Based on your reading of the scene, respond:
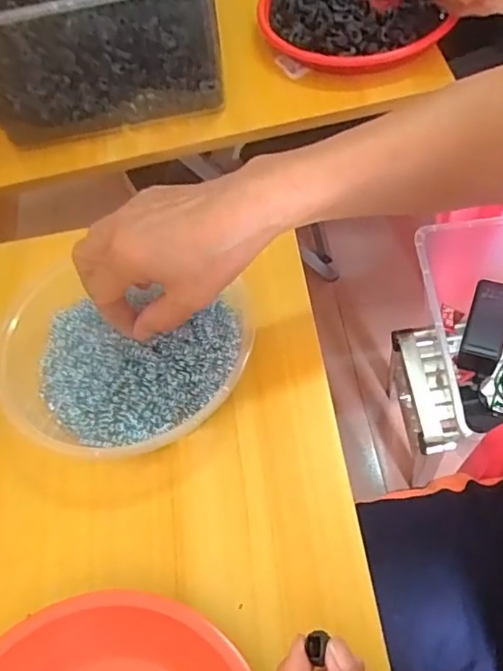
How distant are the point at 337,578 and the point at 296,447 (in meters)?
0.09

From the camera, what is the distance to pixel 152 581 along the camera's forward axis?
1.110 feet

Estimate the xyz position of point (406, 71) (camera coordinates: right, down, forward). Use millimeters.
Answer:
(175, -291, 614)

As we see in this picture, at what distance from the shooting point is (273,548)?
34.3cm

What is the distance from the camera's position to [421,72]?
616 millimetres

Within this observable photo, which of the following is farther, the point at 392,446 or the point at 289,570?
the point at 392,446

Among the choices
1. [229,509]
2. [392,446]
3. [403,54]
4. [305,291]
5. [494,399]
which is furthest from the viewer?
[392,446]

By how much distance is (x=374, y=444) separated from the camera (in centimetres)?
89.5

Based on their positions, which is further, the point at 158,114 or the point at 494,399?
the point at 494,399

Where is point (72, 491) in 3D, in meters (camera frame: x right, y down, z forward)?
(-0.123, 0.110, 0.381)

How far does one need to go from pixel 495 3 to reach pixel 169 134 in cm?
37.8

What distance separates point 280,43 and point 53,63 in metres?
0.26

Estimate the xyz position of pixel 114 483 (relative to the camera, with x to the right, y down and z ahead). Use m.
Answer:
(-0.094, 0.105, 0.378)

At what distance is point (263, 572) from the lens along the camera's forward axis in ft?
1.10

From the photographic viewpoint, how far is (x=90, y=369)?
404 mm

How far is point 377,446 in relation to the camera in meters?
0.89

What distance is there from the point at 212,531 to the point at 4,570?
139 mm

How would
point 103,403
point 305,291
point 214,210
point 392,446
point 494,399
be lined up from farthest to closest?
1. point 392,446
2. point 494,399
3. point 305,291
4. point 103,403
5. point 214,210

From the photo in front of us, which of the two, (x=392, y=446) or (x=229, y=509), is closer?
(x=229, y=509)

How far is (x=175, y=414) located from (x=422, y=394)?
17.87 inches

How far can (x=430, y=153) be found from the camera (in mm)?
333

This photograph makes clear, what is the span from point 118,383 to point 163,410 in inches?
1.52

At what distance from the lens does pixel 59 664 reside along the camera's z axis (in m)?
0.32
